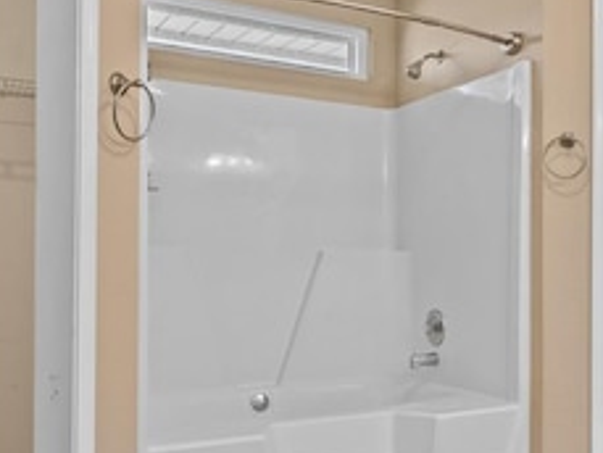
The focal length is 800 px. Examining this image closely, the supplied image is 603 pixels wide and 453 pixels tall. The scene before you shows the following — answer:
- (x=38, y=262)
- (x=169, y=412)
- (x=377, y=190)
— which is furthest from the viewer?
(x=377, y=190)

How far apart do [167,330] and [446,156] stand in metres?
1.47

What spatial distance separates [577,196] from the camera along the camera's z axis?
3.02 meters

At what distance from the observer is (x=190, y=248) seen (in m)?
3.84

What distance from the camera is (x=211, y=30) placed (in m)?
4.11

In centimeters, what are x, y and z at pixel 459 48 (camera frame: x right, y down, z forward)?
(75, -84, 377)

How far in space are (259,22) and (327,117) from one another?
550 mm

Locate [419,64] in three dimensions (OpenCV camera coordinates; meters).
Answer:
(0.59, -0.78, 3.91)

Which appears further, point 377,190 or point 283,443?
point 377,190

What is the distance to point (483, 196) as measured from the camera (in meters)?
3.45

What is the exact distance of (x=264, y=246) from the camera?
13.2 ft

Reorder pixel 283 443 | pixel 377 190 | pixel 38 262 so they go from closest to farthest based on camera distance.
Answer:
1. pixel 38 262
2. pixel 283 443
3. pixel 377 190

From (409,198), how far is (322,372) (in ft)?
3.21

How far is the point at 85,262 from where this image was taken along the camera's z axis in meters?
2.28

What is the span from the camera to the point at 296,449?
2915mm

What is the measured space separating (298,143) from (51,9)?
6.12 feet

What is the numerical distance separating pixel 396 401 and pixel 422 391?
0.13 m

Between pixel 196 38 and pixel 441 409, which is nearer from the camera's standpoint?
pixel 441 409

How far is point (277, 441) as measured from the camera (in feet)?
9.29

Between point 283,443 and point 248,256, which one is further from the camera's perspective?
point 248,256

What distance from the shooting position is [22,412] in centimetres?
370

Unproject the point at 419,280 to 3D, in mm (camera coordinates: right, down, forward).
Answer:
(599, 271, 3997)

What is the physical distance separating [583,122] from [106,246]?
180 cm
